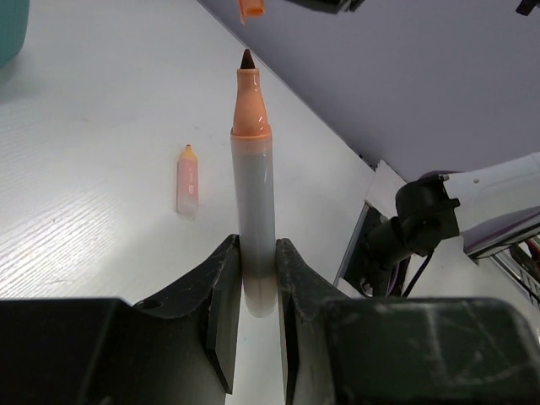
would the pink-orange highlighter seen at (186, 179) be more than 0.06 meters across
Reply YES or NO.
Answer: NO
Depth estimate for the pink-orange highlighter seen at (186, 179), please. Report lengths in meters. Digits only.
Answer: 0.380
